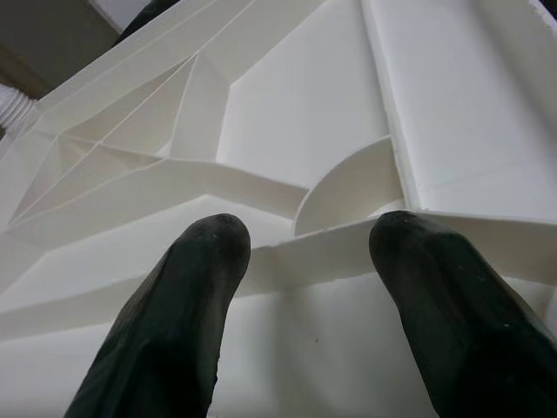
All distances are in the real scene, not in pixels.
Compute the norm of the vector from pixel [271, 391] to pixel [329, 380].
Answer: Roughly 22 millimetres
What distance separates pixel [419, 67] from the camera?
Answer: Roughly 155 millimetres
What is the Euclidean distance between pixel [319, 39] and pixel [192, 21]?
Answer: Roughly 106 millimetres
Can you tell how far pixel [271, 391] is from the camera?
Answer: Roughly 120 millimetres
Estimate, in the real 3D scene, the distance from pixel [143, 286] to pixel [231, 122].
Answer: Roughly 168 millimetres
